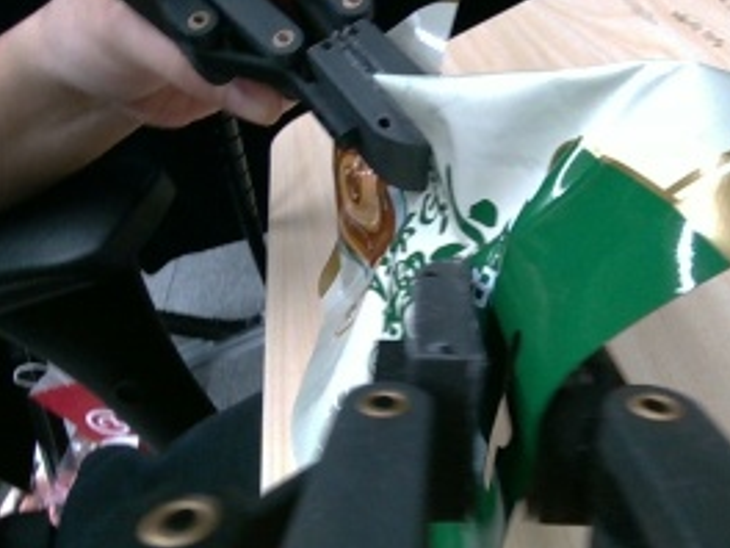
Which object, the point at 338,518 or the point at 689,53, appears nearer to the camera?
the point at 338,518

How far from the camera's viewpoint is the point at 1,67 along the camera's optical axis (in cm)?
27.5

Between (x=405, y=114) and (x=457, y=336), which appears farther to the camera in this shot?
(x=405, y=114)

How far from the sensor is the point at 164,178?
0.346 m

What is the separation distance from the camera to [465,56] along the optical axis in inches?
15.57

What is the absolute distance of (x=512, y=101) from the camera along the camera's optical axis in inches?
3.76

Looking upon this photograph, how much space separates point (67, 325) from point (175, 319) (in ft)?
3.457

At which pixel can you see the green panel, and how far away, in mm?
(559,291), 80 mm

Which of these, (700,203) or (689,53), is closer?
(700,203)

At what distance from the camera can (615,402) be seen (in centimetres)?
6.8

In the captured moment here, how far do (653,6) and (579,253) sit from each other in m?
0.326

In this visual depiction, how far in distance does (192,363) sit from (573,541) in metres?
1.325

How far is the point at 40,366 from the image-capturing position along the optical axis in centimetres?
107.6

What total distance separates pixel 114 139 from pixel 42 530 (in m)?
0.200

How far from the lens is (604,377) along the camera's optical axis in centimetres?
7.8

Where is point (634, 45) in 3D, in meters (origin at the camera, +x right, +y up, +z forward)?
(0.149, 0.126, 0.315)

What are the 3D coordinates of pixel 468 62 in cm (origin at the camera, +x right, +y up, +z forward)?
(6.9, 14.0, 39.0)

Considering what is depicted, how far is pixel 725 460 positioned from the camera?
5.7 centimetres
